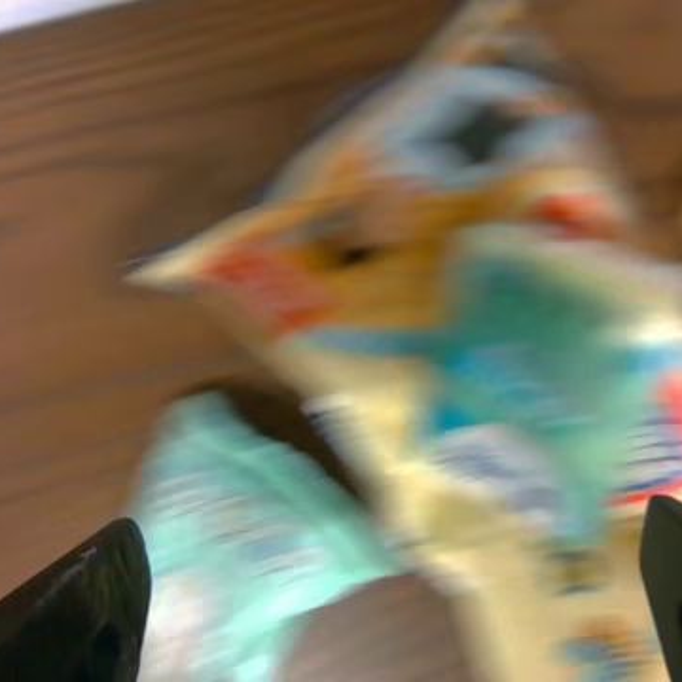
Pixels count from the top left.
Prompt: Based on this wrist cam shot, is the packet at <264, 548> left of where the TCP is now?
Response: Yes.

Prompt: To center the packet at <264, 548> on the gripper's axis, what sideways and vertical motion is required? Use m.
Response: 0.035 metres to the left; 0.063 metres down.

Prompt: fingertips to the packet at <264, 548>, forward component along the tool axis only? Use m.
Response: About 0.070 metres.

